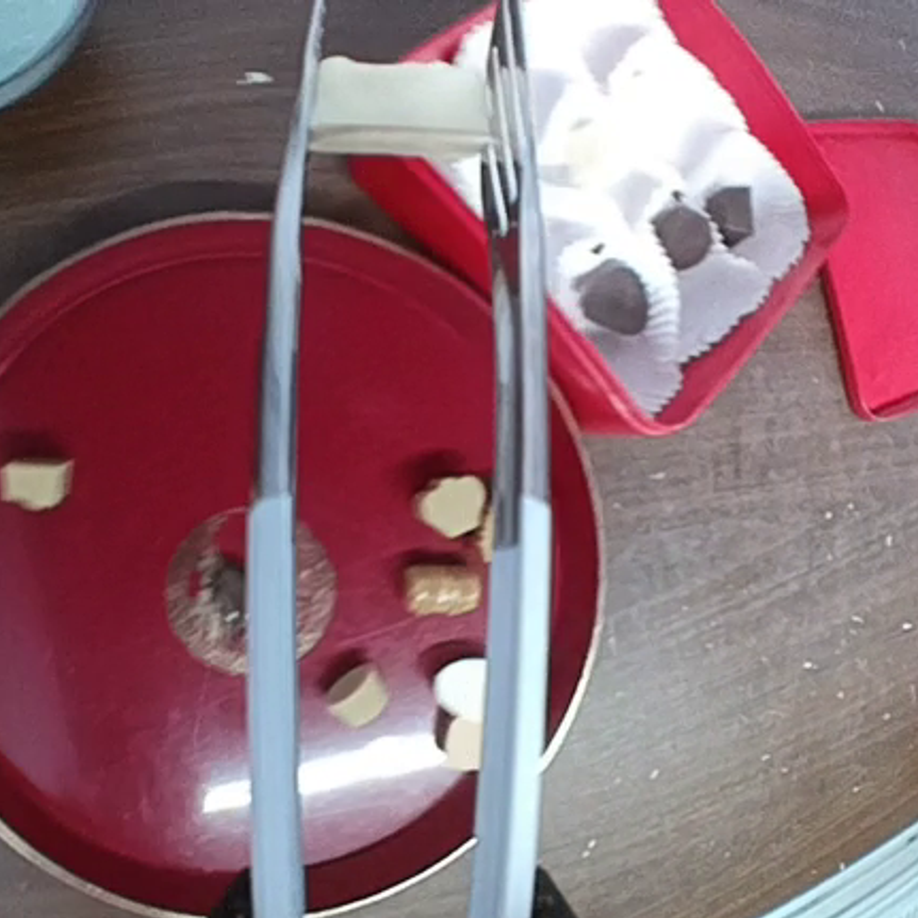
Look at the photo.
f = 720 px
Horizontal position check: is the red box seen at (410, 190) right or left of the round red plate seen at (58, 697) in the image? Right.
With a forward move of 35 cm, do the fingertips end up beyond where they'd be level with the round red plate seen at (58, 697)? Yes.
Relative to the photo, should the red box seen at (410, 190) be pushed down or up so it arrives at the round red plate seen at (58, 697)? Down.
